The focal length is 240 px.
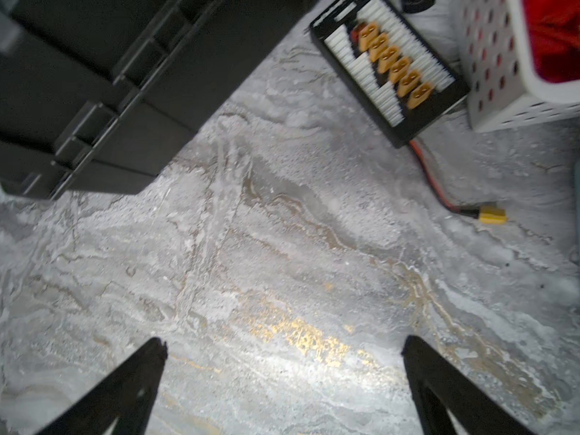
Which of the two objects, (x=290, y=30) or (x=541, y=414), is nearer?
(x=541, y=414)

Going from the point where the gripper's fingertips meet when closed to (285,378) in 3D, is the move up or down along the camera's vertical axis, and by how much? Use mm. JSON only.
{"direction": "down", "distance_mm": 99}

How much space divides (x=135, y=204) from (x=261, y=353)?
0.729 ft

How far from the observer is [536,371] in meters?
0.196

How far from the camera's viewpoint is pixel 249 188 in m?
0.263

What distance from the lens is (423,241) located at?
220 mm

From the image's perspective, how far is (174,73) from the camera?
0.654 ft

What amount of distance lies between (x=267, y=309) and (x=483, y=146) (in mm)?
244

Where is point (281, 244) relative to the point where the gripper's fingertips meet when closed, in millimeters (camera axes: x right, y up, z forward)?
(-9, 24, 154)

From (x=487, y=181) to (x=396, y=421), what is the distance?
21.0 cm

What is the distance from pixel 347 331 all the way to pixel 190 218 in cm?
20.1

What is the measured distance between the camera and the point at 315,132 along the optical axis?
0.249 metres

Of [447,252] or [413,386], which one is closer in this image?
[413,386]

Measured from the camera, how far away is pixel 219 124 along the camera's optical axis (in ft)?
0.910

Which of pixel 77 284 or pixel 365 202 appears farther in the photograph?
pixel 77 284

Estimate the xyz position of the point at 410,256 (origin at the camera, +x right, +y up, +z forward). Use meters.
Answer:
(0.109, -0.033, 0.221)

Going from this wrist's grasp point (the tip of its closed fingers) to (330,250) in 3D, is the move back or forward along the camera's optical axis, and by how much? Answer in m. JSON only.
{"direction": "forward", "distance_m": 0.141}

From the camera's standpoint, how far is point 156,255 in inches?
11.31

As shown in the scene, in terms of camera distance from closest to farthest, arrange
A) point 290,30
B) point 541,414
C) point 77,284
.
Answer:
point 541,414 → point 290,30 → point 77,284

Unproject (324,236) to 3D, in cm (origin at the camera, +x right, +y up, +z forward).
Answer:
(3.3, -1.8, 23.9)

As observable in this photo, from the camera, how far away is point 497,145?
21.1 centimetres

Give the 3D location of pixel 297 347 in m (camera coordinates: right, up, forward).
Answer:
(0.007, -0.118, 0.240)

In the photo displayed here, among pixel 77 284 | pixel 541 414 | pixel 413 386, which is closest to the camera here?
pixel 413 386

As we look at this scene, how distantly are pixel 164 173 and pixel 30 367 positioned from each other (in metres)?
0.317

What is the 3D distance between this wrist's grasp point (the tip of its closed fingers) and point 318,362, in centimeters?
16.1

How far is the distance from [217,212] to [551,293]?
304 mm

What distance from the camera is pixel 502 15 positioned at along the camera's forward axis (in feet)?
0.489
